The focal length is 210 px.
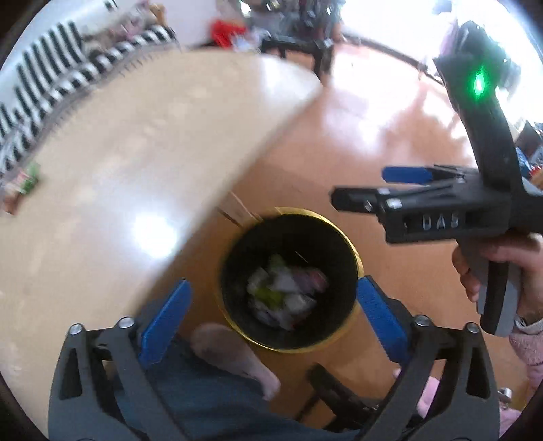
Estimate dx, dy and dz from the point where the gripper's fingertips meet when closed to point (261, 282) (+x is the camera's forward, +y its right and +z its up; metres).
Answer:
(0.370, -0.025, -0.120)

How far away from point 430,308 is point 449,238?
681 millimetres

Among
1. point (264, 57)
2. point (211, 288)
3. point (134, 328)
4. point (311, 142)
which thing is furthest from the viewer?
point (311, 142)

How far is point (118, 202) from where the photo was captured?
15.7cm

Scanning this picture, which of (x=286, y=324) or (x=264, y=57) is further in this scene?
(x=286, y=324)

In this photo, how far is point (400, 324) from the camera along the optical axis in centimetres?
6.4

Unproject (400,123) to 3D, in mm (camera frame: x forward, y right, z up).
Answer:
(975, 766, 578)

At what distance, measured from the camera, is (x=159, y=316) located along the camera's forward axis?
7.2cm

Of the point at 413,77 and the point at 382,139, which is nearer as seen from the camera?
the point at 382,139

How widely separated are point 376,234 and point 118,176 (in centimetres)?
69.9

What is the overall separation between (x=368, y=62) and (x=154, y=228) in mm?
2387

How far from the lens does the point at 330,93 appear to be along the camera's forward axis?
1.062m

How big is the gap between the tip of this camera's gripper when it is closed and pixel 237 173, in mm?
90

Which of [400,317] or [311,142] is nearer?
[400,317]

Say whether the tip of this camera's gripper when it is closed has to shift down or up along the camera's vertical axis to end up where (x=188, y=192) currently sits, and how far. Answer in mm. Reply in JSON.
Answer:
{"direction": "up", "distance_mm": 57}

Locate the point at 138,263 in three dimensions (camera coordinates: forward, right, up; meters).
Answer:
(0.133, -0.102, -0.033)

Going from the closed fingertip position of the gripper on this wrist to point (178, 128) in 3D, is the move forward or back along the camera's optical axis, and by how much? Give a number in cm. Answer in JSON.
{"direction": "forward", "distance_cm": 7.2}

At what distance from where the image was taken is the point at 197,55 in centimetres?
33.6

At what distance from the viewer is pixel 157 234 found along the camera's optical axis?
14.5cm

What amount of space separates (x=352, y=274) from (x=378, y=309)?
0.303 metres

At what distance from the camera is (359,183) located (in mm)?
736

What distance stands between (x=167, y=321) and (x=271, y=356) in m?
0.507

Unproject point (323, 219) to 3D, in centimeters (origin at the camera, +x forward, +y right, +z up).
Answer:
(35.7, 8.9, 0.2)

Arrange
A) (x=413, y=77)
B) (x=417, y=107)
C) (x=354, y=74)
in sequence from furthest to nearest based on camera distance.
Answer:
(x=413, y=77) > (x=354, y=74) > (x=417, y=107)

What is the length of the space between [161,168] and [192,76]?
8.62 inches

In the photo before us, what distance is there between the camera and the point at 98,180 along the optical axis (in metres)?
0.170

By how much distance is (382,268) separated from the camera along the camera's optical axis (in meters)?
0.586
